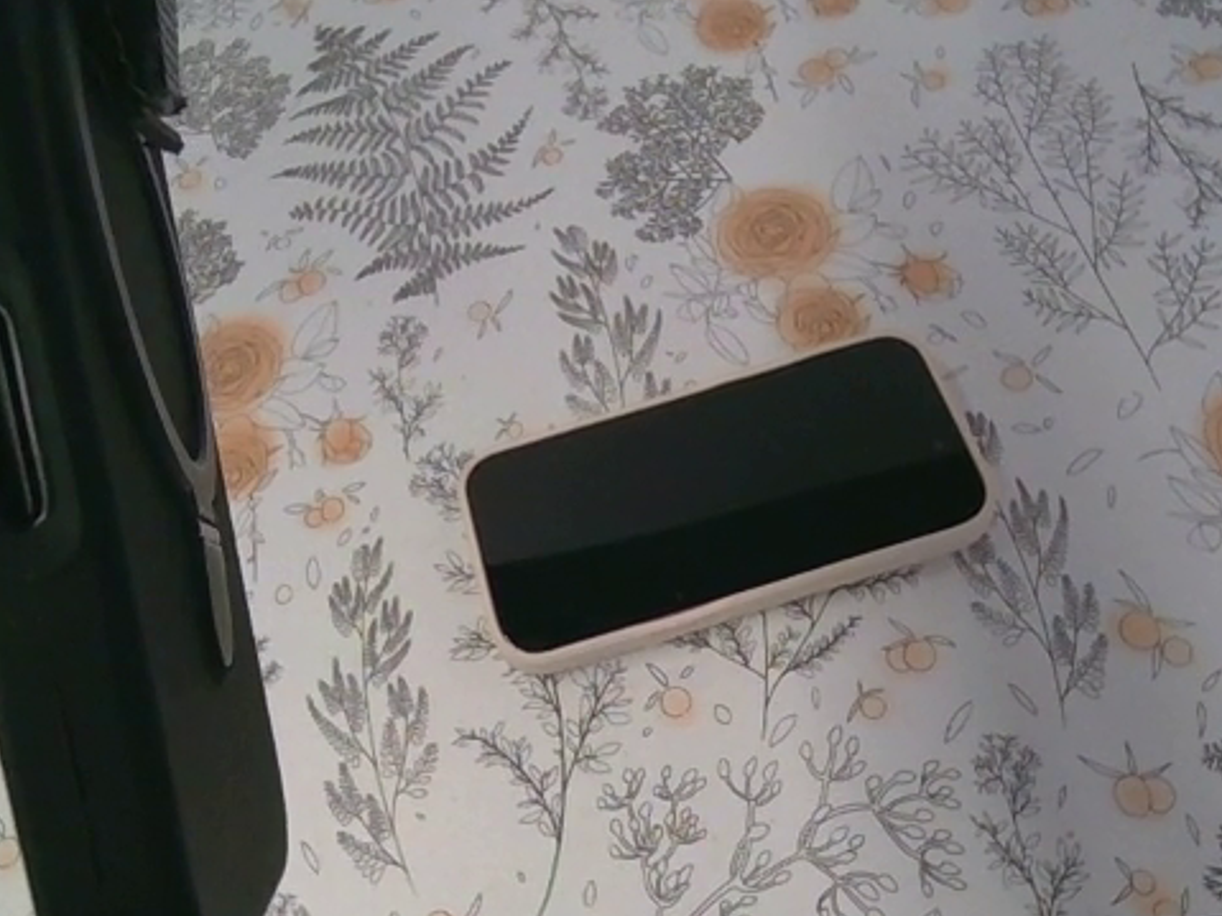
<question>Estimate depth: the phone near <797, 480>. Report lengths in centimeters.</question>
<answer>32.3</answer>
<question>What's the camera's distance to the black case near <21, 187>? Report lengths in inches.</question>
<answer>3.3</answer>
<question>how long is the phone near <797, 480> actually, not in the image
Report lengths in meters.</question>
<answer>0.148</answer>
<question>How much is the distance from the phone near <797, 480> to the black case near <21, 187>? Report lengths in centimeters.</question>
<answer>25.9</answer>
